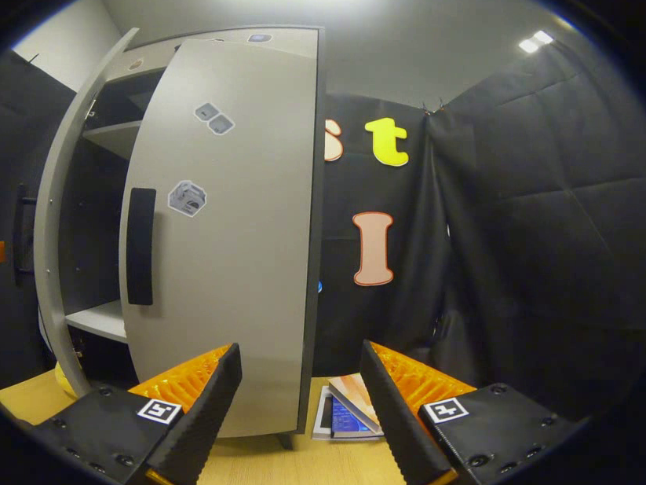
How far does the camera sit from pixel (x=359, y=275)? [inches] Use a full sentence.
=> In camera coordinates, pixel (x=359, y=275) has a depth of 39.9 inches.
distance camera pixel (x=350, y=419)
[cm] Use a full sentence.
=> From where the picture was taken, pixel (x=350, y=419) is about 46.1 centimetres away.
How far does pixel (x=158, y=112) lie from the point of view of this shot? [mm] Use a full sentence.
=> Relative to the camera, pixel (x=158, y=112) sits at a depth of 230 millimetres.
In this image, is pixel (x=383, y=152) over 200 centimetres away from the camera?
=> no
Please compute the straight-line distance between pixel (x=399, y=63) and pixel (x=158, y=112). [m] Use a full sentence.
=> In the real scene, pixel (x=399, y=63) and pixel (x=158, y=112) are separated by 1.324 metres, point to point.
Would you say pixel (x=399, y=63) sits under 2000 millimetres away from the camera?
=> yes
